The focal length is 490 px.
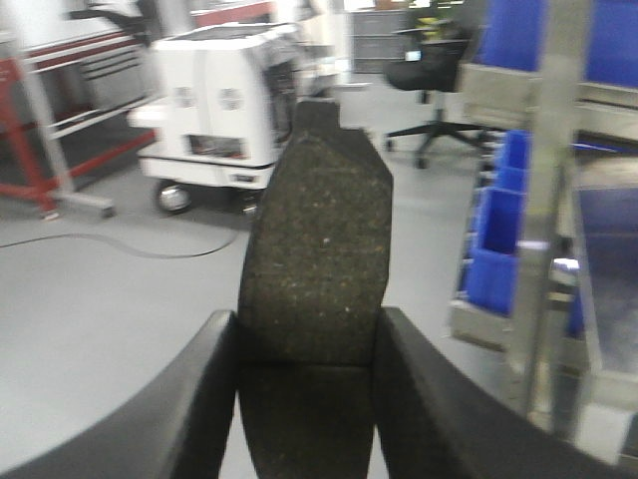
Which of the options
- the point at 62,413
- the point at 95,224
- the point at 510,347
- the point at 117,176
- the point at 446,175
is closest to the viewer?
the point at 510,347

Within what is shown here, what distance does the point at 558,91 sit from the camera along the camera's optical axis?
0.80 meters

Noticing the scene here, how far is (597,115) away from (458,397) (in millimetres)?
872

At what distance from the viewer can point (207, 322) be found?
0.11m

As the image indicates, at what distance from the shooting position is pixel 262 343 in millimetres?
110

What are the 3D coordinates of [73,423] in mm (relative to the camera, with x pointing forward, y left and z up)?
(1388, 659, -575)

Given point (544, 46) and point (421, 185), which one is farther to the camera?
point (421, 185)

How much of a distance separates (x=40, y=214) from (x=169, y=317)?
4.222ft

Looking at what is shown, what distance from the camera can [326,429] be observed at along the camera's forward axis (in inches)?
4.51

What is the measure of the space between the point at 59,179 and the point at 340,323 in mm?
2746

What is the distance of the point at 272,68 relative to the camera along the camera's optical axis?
2001 mm

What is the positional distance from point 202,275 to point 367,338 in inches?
76.06

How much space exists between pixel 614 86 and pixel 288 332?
912 millimetres

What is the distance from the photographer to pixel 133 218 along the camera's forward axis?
2.48 meters

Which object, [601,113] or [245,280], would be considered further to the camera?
[601,113]

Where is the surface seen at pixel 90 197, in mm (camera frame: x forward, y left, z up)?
(2552, 1127, 110)

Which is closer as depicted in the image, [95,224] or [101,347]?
[101,347]

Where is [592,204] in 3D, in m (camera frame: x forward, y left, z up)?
(0.657, -0.376, 0.019)

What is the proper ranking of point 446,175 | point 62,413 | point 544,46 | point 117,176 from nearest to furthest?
point 544,46
point 62,413
point 446,175
point 117,176

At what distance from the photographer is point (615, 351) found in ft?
1.40

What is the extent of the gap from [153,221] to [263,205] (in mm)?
2442

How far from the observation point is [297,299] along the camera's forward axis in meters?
0.11

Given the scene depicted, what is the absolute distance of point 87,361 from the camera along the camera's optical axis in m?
1.61
